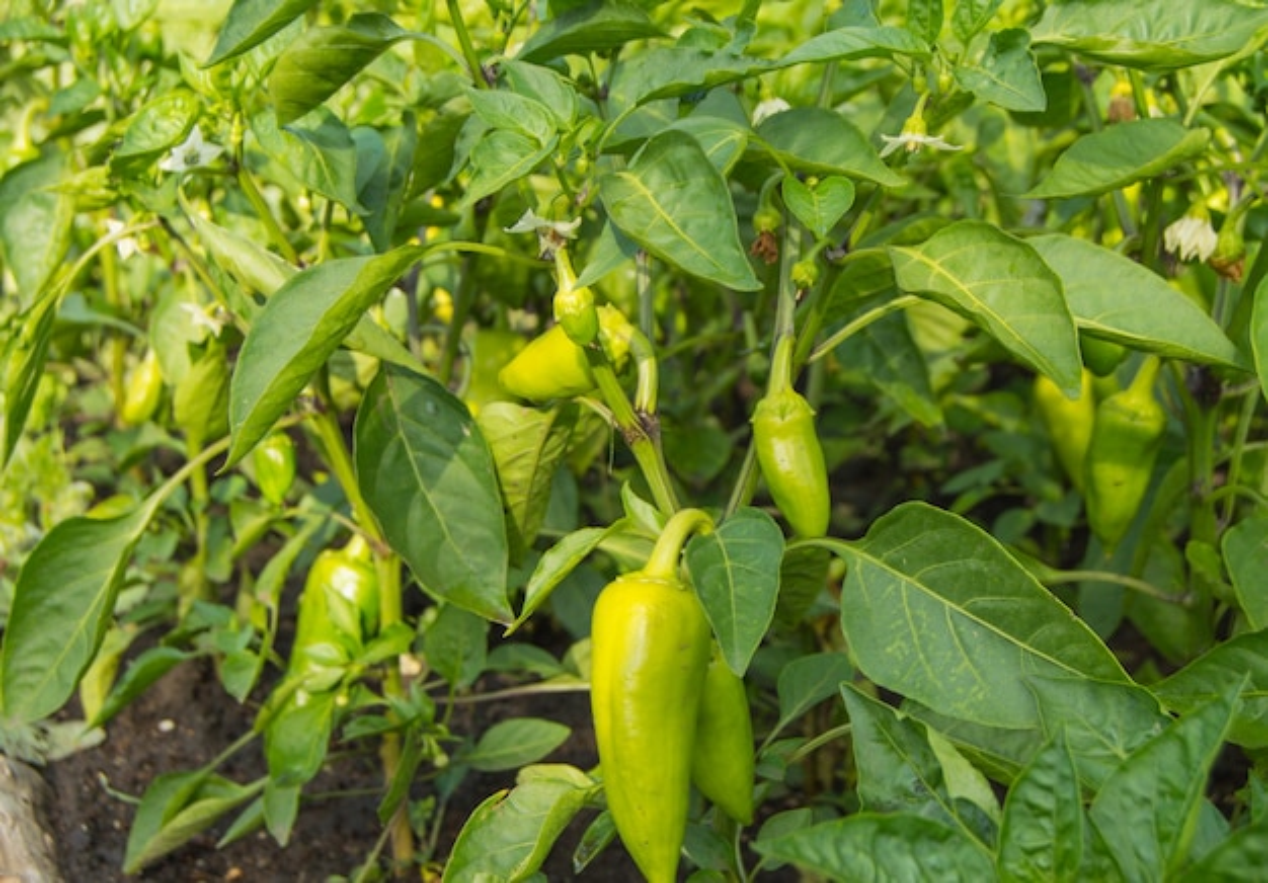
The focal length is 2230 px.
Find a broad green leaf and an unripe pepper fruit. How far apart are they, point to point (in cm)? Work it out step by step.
Broad green leaf: at (959, 620), depth ≈ 78.0 cm
Unripe pepper fruit: at (1123, 454), depth ≈ 93.1 cm
Difference in the image plane ≈ 10.7 cm
Depth difference = 93.1 − 78.0 = 15.1 cm
Straight-line distance = √(difference in the image plane² + depth difference²) = √(10.7² + 15.1²) = 18.5 cm
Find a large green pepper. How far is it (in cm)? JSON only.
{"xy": [790, 450], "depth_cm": 79.2}
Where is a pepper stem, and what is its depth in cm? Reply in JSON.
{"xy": [675, 541], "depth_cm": 76.9}
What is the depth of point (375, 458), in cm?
89.3
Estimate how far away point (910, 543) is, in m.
0.80
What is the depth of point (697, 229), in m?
0.74
